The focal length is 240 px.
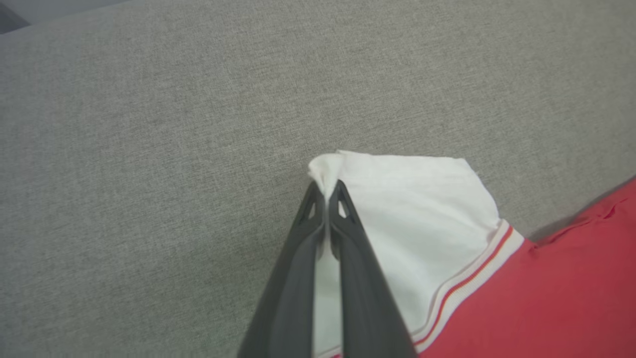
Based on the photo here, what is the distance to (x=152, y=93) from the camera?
0.486 ft

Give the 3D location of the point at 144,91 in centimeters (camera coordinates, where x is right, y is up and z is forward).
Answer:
(-10.7, 4.9, 14.8)

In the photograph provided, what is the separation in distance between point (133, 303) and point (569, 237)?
272 mm

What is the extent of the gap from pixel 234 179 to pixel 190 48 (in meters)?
0.094

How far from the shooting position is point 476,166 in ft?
0.521

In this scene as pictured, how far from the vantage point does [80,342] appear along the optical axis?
122 millimetres

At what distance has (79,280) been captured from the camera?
4.98 inches

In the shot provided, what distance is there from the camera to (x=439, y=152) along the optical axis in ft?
0.517

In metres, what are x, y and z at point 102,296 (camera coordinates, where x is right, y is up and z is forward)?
(-0.118, -0.069, 0.126)

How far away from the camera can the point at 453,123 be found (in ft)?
0.534

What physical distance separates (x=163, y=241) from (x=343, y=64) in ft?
0.511

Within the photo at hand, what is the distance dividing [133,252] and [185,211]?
0.035 meters

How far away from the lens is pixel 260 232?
139mm

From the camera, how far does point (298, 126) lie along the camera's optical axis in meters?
0.152

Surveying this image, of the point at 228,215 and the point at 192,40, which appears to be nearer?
the point at 228,215

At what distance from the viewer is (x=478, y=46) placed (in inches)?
7.03

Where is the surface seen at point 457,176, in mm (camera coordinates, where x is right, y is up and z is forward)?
(87, -4, 148)

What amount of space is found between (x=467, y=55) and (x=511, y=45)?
0.141 feet

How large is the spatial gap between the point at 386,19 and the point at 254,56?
0.101 metres
